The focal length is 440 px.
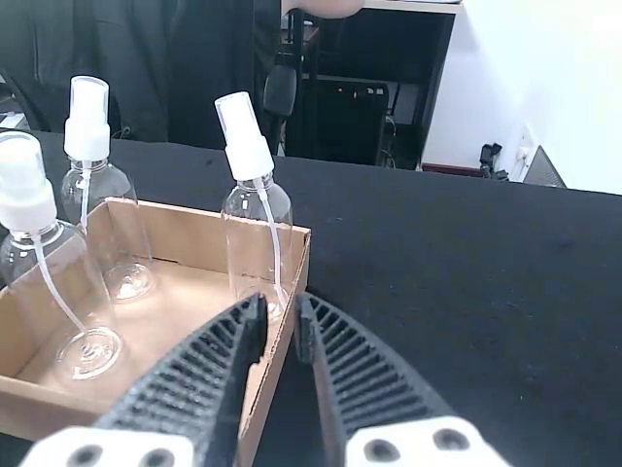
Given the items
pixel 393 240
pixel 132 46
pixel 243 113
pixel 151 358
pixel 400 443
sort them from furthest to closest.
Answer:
pixel 132 46
pixel 393 240
pixel 151 358
pixel 243 113
pixel 400 443

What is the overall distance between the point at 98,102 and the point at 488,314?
11.80 inches

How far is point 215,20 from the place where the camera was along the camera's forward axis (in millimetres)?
665

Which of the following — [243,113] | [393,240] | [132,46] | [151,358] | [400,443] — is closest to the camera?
[400,443]

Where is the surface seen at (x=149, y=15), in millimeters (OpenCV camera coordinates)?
(-217, -298, 618)

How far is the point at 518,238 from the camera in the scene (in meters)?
0.402

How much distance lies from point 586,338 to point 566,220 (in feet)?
0.498

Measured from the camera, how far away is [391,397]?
0.089 m

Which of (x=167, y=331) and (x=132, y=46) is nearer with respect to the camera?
(x=167, y=331)

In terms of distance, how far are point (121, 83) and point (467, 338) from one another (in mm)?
603

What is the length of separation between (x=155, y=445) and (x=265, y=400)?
18.9 cm

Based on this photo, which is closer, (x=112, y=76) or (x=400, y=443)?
(x=400, y=443)

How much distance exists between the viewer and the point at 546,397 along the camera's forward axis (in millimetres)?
272

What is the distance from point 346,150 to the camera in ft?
6.241

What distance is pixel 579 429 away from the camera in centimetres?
25.6

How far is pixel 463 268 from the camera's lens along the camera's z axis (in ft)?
1.219

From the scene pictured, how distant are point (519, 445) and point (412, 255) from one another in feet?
0.544

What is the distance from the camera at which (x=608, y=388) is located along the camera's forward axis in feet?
0.914

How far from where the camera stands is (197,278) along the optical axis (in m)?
0.357

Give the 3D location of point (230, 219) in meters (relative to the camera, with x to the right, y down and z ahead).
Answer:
(-0.044, -0.006, 0.261)

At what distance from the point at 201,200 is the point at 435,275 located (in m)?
0.238

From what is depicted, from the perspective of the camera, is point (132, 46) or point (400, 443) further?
point (132, 46)

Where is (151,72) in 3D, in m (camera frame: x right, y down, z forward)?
(-0.230, -0.234, 0.663)
